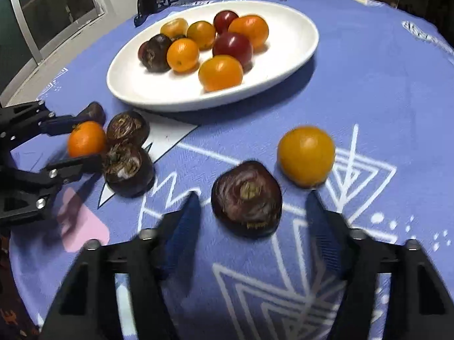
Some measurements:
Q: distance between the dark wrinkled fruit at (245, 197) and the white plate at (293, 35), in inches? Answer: 8.2 inches
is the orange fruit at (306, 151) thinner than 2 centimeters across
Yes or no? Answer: no
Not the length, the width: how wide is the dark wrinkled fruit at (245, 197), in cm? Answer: 3.9 centimeters
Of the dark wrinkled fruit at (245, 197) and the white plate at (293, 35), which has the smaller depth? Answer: the dark wrinkled fruit
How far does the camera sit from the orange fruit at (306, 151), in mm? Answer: 110 millimeters
